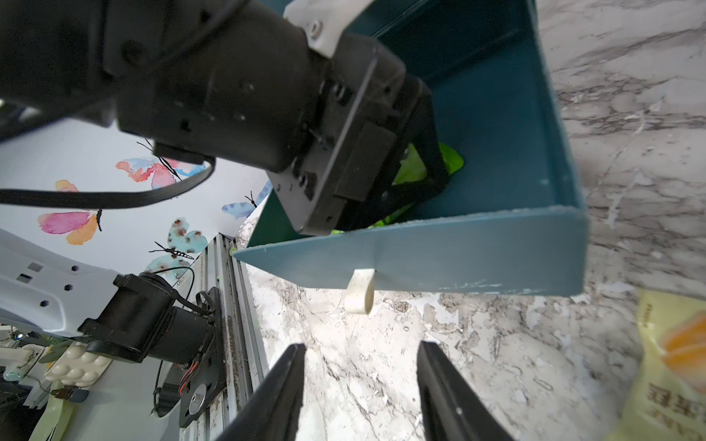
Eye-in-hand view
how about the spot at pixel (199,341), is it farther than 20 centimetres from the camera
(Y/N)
Y.

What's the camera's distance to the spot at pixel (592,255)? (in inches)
6.4 inches.

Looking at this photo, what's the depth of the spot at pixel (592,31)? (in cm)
26.3 centimetres.

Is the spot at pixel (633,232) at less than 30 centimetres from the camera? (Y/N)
Y.

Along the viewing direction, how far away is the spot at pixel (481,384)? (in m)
0.161 metres.

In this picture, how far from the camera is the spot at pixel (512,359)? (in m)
0.159 metres.

